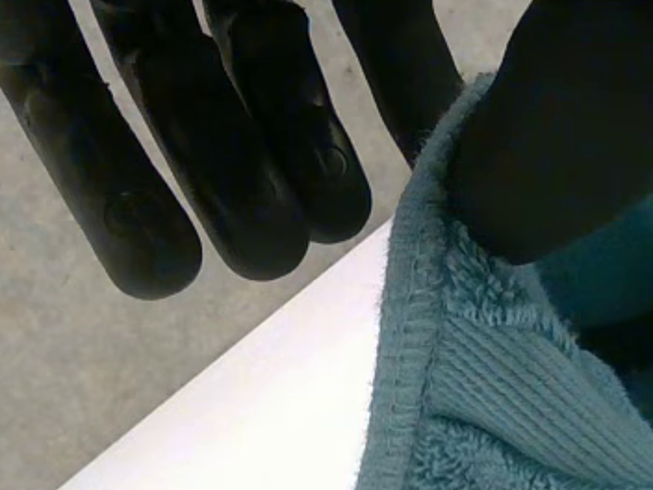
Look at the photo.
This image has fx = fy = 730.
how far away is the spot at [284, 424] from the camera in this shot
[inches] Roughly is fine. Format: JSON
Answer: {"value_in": 22}
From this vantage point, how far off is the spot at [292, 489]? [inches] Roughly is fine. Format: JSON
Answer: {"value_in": 19}
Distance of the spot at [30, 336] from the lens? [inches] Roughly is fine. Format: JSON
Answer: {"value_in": 26}
